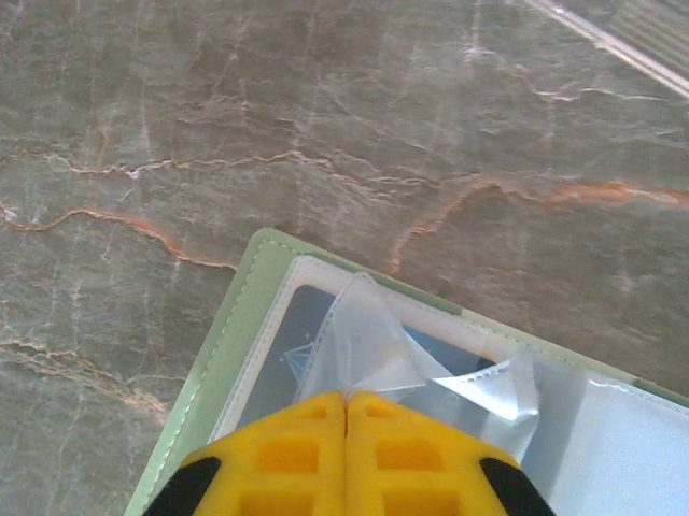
<question>Give an estimate of the distance between the spot at (100, 42) and the open card holder near (231, 333). Measure in cm. Answer in a sentence.</question>
<answer>The 3D distance between the spot at (100, 42) and the open card holder near (231, 333) comes to 10.6 cm.</answer>
<question>how far away is the open card holder near (231, 333) from the camera in this shot
Measure in cm. Answer in a sentence.</question>
<answer>The z-distance from the camera to the open card holder near (231, 333) is 11.5 cm.</answer>
<question>What depth would a depth sensor at the camera report for the spot at (90, 28)? Measure in cm. Answer in a sentence.</question>
<answer>The picture puts the spot at (90, 28) at a depth of 13.7 cm.</answer>
<question>the depth at the spot at (638, 384)? Measure in cm. Answer in a sentence.</question>
<answer>From where the picture was taken, the spot at (638, 384) is about 10.5 cm away.</answer>
<question>The spot at (363, 79) is how far from the spot at (638, 384)? Measure in cm. Answer in a sentence.</question>
<answer>distance from the spot at (638, 384) to the spot at (363, 79) is roughly 11.2 cm</answer>
<question>I need the actual distance from the spot at (417, 60) to the spot at (458, 141), not the on-screen one. Measure in cm. Answer in a sentence.</question>
<answer>Measured point to point, the spot at (417, 60) and the spot at (458, 141) are 2.9 cm apart.</answer>
